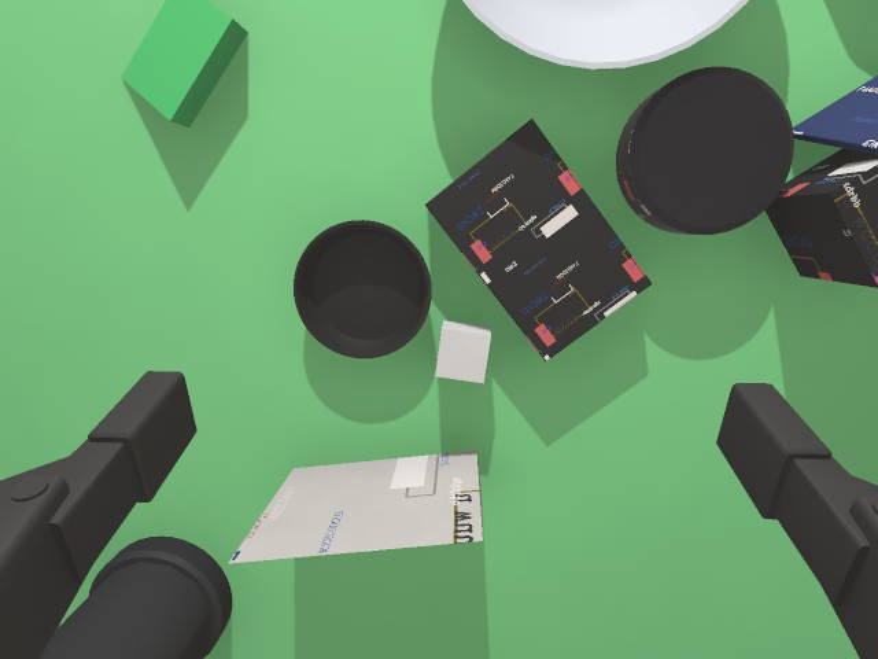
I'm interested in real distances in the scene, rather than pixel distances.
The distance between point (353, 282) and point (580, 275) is 13.4 centimetres.
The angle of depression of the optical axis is 80 deg.
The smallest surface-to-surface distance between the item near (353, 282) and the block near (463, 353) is 1.0 centimetres.
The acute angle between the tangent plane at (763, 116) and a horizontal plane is 0 deg.
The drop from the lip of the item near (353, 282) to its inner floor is 1.7 centimetres.
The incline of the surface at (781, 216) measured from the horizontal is 90 deg.
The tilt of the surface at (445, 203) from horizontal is 0 deg.
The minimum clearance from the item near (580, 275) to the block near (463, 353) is 1.5 centimetres.
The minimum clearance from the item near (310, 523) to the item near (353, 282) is 7.1 centimetres.
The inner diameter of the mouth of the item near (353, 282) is 7.8 centimetres.
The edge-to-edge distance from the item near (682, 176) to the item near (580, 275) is 1.9 centimetres.
